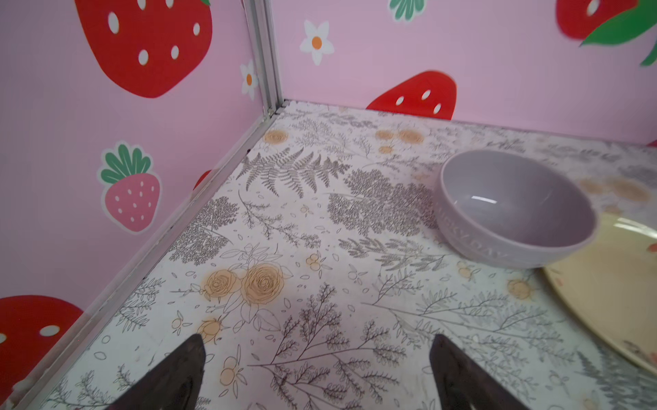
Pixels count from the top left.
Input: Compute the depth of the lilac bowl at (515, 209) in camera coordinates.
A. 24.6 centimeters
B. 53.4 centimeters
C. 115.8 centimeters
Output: A. 24.6 centimeters
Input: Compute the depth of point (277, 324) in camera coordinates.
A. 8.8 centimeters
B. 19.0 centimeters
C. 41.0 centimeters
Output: B. 19.0 centimeters
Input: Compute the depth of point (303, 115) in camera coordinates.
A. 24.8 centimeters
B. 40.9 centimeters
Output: B. 40.9 centimeters
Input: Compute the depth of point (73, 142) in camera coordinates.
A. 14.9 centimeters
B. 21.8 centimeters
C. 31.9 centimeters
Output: B. 21.8 centimeters
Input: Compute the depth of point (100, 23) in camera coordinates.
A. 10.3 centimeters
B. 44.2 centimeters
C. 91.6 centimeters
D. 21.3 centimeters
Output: D. 21.3 centimeters
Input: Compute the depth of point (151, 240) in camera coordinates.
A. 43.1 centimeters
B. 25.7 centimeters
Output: B. 25.7 centimeters
